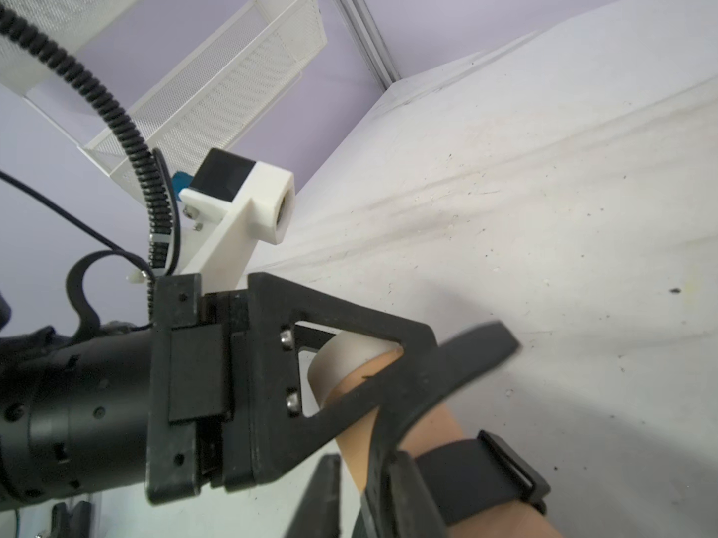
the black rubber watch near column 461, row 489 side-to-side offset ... 3 cm to the right
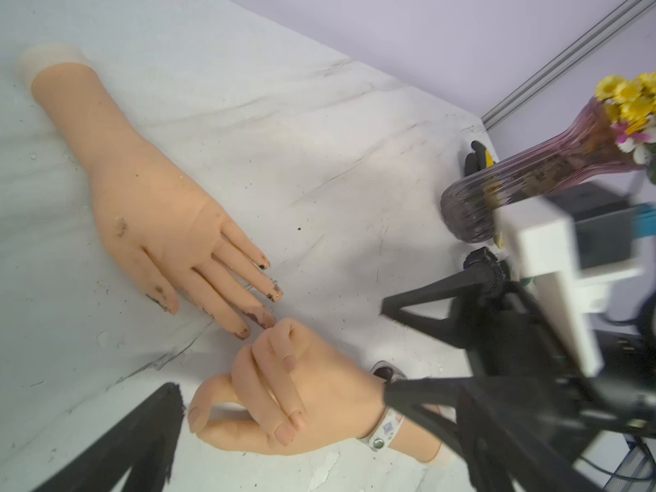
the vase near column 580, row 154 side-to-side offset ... 31 cm to the right
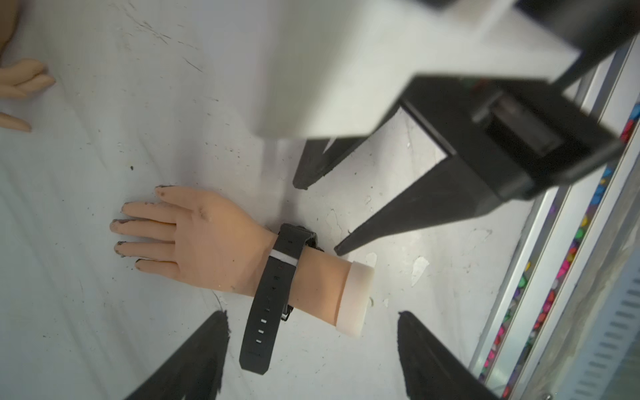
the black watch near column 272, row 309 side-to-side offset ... 3 cm to the left
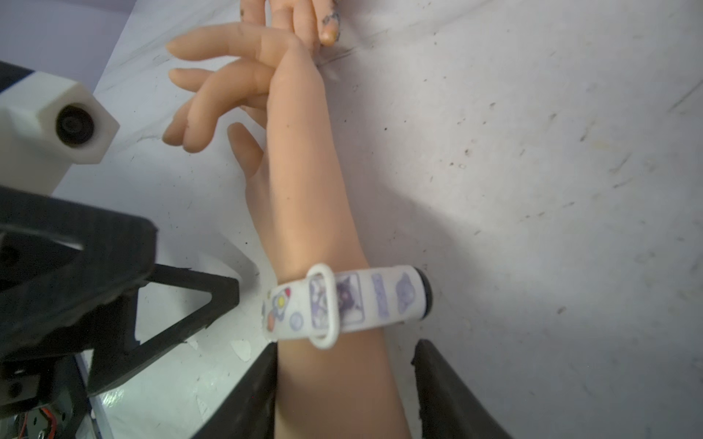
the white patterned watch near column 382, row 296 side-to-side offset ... 1 cm to the right
